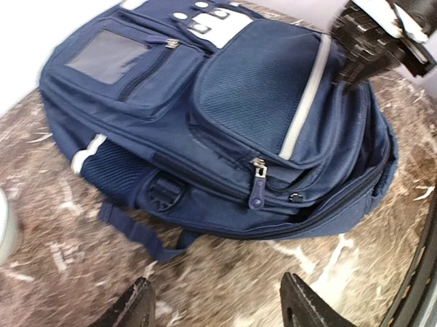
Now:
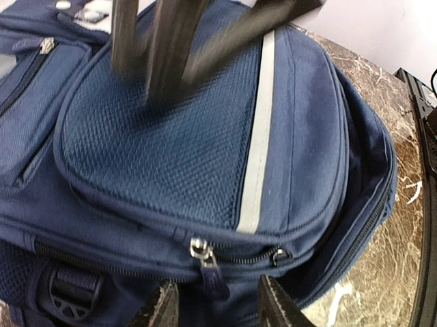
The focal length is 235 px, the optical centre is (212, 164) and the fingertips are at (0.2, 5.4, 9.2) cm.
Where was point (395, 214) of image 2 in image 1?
[401, 204]
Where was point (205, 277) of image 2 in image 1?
[255, 184]
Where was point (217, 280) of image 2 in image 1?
[261, 188]
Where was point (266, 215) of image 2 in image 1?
[295, 153]
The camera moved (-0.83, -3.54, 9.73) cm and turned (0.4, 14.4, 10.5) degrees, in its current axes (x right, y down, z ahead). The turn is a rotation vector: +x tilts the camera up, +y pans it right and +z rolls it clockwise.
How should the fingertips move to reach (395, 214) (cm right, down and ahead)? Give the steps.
Match in image 1: (401, 204)
Lens distortion: too large to triangulate
Depth ≈ 19.2 cm
Right of the camera ≈ 19.4 cm
Down from the camera ≈ 5.4 cm
Offset = (right, down, depth) - fingertips = (19.4, 5.4, 19.2) - (0.2, 5.4, 9.2) = (19.2, 0.0, 10.0) cm
Between the fingers? no
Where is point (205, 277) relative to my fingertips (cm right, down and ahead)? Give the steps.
Match in image 1: (255, 184)
Lens distortion: too large to triangulate
Depth ≈ 10.4 cm
Right of the camera ≈ -0.3 cm
Down from the camera ≈ 5.5 cm
Offset = (right, down, depth) - fingertips = (-0.3, 5.5, 10.4) - (0.2, 5.4, 9.2) = (-0.5, 0.1, 1.2) cm
Between the fingers? maybe
